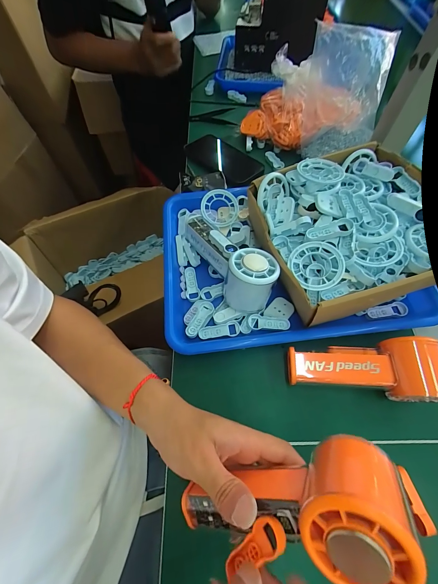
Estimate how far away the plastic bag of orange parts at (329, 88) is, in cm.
40.8
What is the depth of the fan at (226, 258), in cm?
32.1
